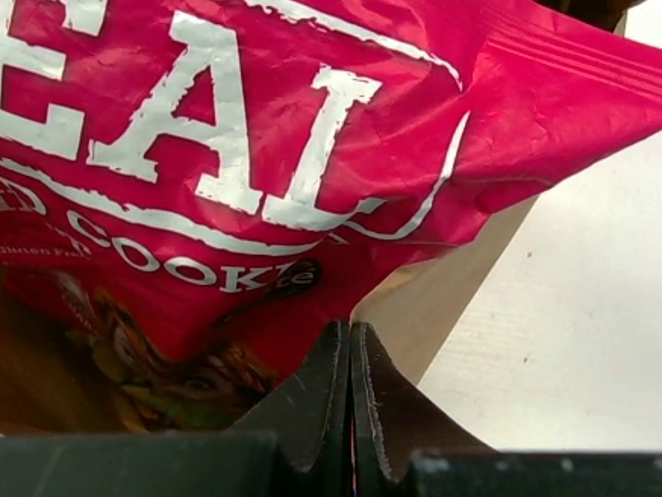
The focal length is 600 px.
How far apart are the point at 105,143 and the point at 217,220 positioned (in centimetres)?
2.5

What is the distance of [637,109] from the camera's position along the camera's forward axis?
0.369 ft

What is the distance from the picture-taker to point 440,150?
0.360 ft

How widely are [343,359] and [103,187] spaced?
5.7 cm

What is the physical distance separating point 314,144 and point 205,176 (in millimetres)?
22

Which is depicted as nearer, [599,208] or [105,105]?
[105,105]

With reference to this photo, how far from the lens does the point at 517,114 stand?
110 millimetres

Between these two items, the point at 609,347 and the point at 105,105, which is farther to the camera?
the point at 609,347

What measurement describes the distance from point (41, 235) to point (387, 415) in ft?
0.379

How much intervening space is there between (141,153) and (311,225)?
0.034 metres

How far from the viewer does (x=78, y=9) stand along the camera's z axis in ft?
0.345

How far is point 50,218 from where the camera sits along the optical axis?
140 mm

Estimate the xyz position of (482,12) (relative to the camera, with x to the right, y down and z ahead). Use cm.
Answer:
(2.8, -4.4, 11.0)

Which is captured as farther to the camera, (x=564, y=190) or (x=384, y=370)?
(x=564, y=190)

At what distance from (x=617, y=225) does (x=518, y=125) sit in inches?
15.30

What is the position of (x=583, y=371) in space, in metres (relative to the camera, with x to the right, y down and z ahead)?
(0.185, 0.090, 0.424)

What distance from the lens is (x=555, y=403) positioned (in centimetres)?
41.8

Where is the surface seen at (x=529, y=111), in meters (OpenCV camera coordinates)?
(0.037, -0.026, 0.110)

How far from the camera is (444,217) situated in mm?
122

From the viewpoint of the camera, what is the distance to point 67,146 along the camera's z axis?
11.3 cm

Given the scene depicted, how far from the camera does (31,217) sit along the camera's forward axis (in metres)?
0.150
